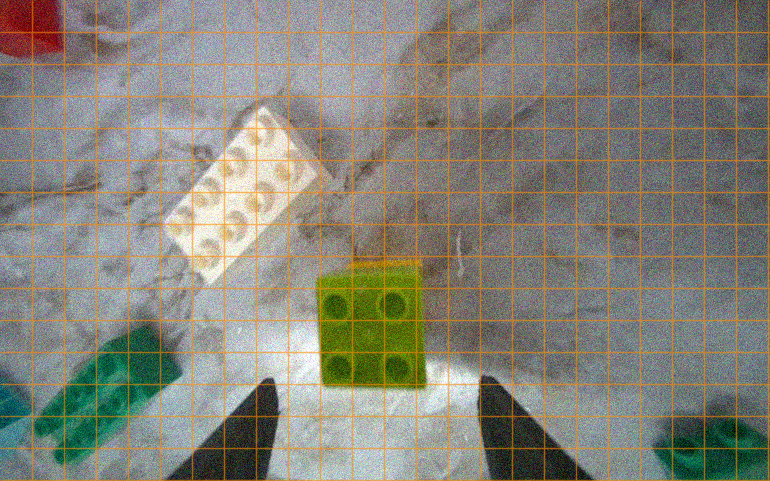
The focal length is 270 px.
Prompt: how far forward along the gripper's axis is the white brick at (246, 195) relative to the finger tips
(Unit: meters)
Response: around 0.03 meters

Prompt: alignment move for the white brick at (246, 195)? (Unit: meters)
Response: left by 0.05 meters and up by 0.06 meters

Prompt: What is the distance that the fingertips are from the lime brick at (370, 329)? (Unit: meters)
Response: around 0.03 meters

